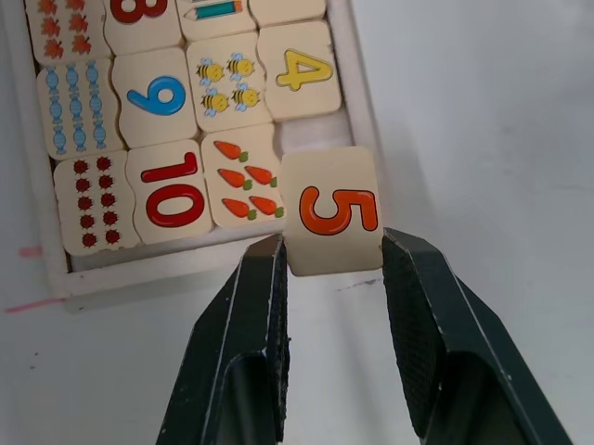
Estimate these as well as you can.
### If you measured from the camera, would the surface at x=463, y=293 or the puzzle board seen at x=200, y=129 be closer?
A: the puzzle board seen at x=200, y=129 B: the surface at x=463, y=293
B: the surface at x=463, y=293

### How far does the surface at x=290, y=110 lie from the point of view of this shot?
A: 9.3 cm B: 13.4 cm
B: 13.4 cm

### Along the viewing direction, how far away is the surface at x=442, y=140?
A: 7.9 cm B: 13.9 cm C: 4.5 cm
B: 13.9 cm

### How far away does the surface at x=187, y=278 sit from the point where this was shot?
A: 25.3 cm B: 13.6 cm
B: 13.6 cm

